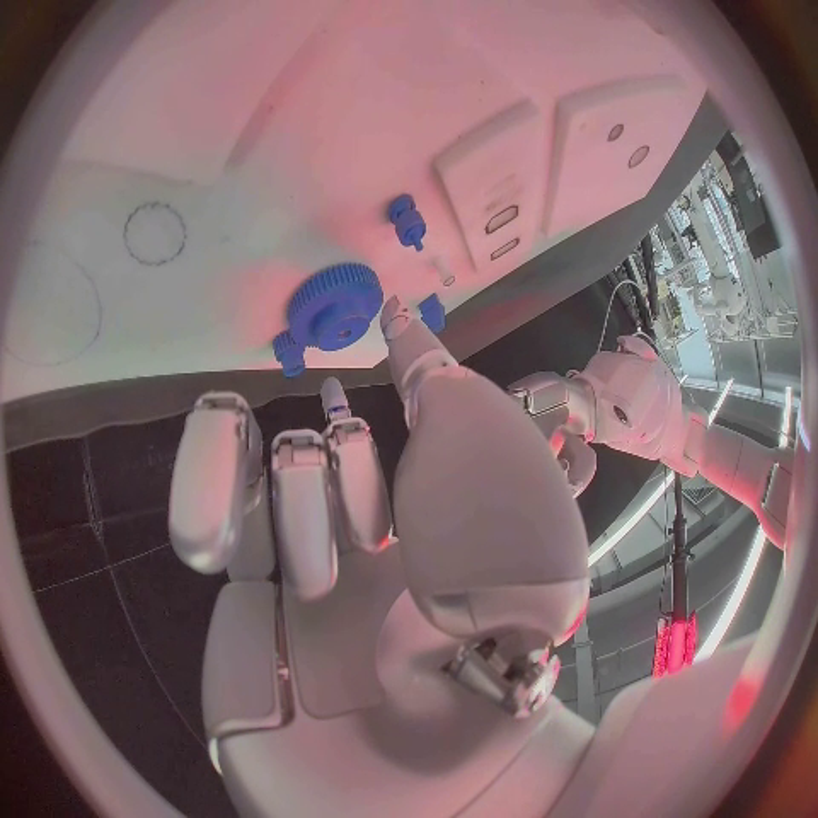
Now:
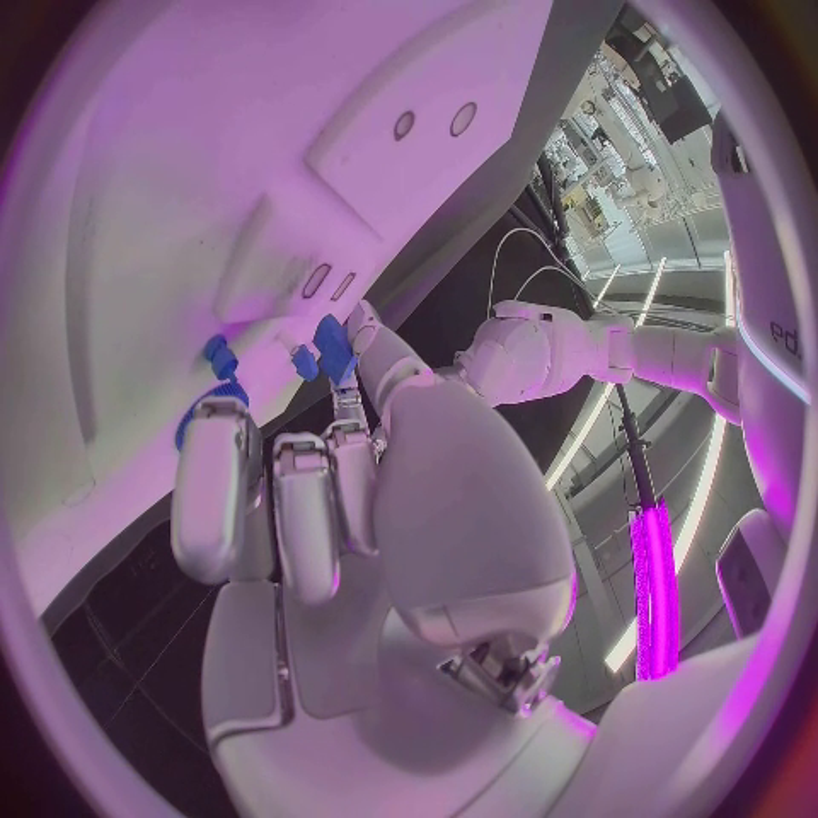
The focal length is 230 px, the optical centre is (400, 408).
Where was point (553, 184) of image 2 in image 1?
[651, 266]
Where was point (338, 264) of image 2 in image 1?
[517, 224]
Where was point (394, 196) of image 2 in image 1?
[576, 192]
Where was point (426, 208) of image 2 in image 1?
[577, 226]
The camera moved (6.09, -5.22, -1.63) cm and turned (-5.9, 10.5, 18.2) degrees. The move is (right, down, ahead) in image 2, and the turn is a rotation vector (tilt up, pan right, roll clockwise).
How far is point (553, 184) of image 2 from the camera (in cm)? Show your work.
Same point in image 1: (651, 266)
Lens distortion: too large to triangulate
Depth ≈ 41.8 cm
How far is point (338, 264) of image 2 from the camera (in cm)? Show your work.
Same point in image 1: (517, 224)
Lens distortion: too large to triangulate
Depth ≈ 13.8 cm
